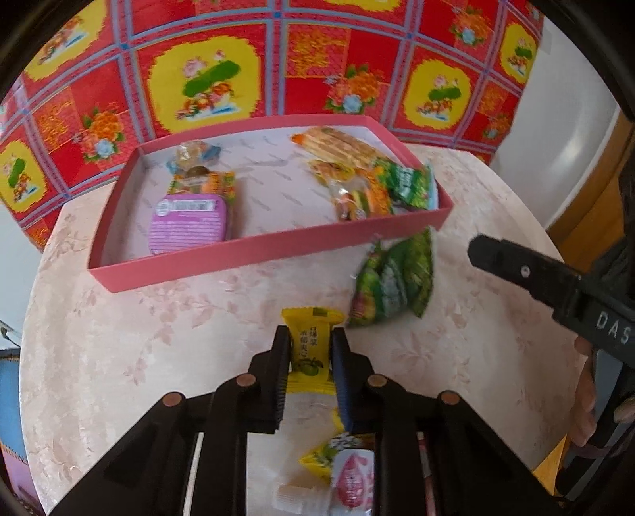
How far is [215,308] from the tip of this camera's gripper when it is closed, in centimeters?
6.0

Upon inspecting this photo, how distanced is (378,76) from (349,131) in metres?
0.083

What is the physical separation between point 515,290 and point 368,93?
0.269 meters

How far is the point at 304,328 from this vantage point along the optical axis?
11.5 cm

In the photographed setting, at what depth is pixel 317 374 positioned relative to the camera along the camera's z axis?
109 mm

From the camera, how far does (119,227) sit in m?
0.163

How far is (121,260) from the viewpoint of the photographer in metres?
0.154

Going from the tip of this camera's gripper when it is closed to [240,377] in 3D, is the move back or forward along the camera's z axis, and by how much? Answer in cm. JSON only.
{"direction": "back", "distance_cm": 5.2}

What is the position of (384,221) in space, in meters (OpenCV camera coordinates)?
(0.052, -0.033, 0.154)

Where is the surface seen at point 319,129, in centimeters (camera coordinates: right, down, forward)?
(1.4, -15.5, 23.5)

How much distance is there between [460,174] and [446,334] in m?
0.231

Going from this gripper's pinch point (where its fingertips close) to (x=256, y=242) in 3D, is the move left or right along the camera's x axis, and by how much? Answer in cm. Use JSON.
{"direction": "left", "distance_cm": 3.0}

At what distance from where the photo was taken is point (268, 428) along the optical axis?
0.216 feet

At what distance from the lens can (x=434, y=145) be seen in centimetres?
31.4

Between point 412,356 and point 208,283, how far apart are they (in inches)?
5.52

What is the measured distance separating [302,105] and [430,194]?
17.3 cm

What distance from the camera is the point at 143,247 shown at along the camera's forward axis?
163 millimetres

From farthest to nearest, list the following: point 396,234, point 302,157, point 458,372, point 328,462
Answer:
point 302,157, point 396,234, point 458,372, point 328,462

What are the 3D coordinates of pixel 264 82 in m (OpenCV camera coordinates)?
(-0.044, -0.195, 0.194)

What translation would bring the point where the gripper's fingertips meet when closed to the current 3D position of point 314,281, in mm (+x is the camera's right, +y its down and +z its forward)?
(5, -28, 29)

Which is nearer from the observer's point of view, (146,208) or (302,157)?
(146,208)

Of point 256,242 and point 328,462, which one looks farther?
point 256,242

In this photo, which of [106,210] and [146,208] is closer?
[106,210]

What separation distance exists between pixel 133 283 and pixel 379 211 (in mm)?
185

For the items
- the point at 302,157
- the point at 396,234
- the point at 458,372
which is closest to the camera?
the point at 458,372

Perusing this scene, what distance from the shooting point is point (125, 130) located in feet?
0.576

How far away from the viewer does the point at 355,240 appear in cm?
17.0
